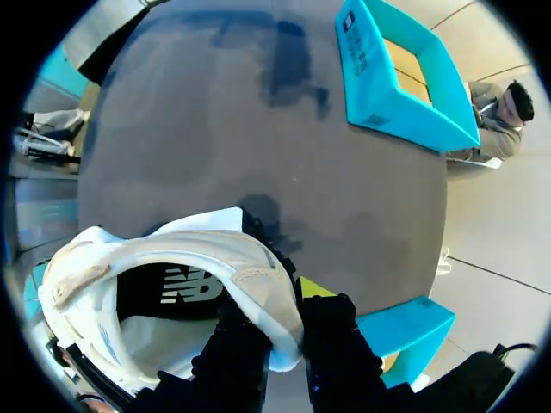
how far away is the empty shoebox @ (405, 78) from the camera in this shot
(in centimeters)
Roughly 30.6 cm from the viewpoint.
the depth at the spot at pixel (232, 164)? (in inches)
About 10.9 in from the camera.
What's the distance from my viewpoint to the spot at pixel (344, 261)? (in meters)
That's 0.321 m.
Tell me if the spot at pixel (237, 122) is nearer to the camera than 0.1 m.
No
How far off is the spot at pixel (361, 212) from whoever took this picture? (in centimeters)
Roughly 31.7 cm from the viewpoint.
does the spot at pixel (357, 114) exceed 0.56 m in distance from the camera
No
